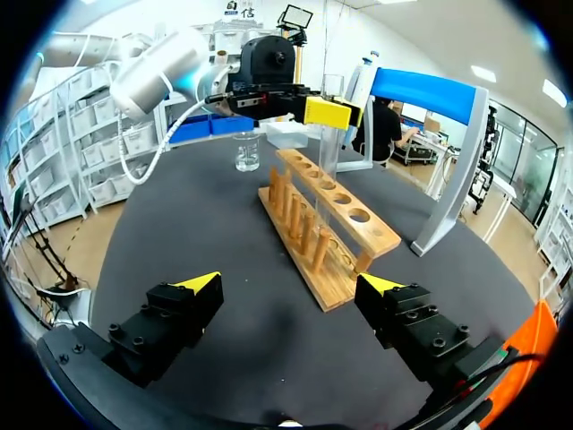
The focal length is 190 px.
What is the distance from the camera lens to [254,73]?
0.173m

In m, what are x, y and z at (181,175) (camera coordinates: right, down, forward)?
(-0.276, -0.086, 0.418)

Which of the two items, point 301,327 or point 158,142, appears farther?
point 158,142

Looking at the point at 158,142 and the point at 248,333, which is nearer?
the point at 248,333

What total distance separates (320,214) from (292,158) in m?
0.101

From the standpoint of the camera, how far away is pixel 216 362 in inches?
4.81

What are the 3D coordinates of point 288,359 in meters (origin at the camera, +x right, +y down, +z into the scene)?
(-0.001, 0.138, 0.133)

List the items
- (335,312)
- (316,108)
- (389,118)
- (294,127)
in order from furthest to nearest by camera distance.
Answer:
(389,118), (294,127), (335,312), (316,108)

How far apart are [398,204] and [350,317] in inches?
10.74

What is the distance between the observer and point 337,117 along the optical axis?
5.79 inches

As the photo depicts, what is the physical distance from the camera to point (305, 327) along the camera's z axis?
0.161m

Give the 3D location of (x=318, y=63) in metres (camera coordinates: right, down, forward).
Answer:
(0.377, -1.963, 1.969)

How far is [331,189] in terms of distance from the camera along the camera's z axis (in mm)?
211

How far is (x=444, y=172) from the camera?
1290 mm

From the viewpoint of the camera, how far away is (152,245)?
0.755 feet

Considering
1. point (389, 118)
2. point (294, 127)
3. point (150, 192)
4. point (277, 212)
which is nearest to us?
point (277, 212)

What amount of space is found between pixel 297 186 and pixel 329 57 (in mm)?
2675

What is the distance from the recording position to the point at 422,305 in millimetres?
61

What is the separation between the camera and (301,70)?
1961 mm

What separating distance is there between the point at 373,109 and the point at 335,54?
4.755 ft

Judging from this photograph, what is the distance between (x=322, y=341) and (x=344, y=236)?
158mm

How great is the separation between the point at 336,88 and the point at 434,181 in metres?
1.836
